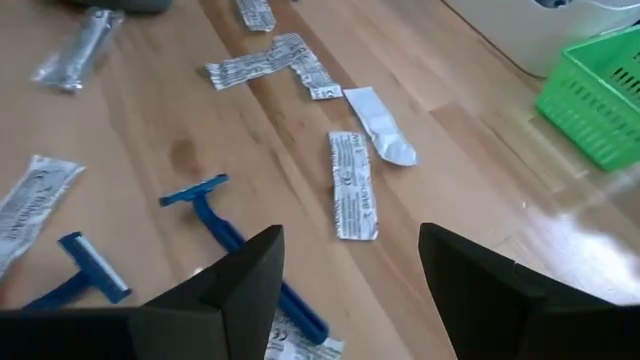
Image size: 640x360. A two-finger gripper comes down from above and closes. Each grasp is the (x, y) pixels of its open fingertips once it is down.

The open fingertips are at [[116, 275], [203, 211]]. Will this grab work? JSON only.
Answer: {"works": false, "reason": "finger_hits_object"}

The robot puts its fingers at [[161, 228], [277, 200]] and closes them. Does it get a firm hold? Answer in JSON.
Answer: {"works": false, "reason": "slips"}

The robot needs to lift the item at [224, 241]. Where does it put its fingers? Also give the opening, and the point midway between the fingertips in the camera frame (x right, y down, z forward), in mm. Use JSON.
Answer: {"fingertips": [[155, 196], [256, 237]], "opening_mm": 65, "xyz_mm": [-71, 21, 190]}

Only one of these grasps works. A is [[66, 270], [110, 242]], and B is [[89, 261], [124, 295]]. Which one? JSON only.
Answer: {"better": "A", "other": "too_narrow"}

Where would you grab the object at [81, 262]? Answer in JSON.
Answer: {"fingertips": [[68, 296], [132, 251]]}

